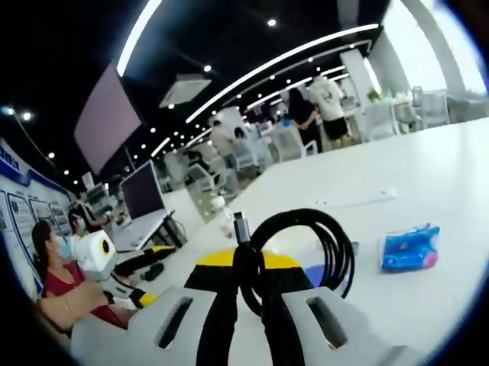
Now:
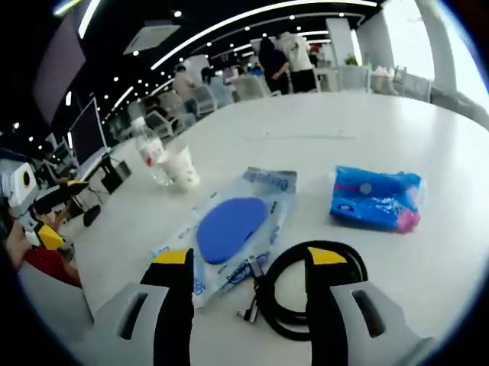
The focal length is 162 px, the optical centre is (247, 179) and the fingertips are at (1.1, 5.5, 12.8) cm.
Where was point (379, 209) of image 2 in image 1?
[412, 257]
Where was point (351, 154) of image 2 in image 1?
[394, 215]
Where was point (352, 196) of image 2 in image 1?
[395, 252]
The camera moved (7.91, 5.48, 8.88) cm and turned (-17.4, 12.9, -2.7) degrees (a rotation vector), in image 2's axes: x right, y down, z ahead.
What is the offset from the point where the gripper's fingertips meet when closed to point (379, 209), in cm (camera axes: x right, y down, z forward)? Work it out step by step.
In image 1: (412, 257)
Lens distortion: too large to triangulate
Estimated depth ≈ 14.5 cm
Right of the camera ≈ 15.8 cm
Down from the camera ≈ 3.6 cm
From the fingertips = (right, down, depth) - fingertips = (15.8, 3.6, 14.5) - (1.1, 5.5, 12.8) = (14.7, -1.9, 1.7) cm
Would the fingertips close on that exact spot? no
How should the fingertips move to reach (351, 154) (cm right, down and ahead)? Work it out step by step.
In image 1: (394, 215)
Lens distortion: too large to triangulate
Estimated depth ≈ 26.1 cm
Right of the camera ≈ 19.6 cm
Down from the camera ≈ -4.9 cm
From the fingertips = (right, down, depth) - fingertips = (19.6, -4.9, 26.1) - (1.1, 5.5, 12.8) = (18.5, -10.4, 13.3) cm
Would the fingertips close on that exact spot? no
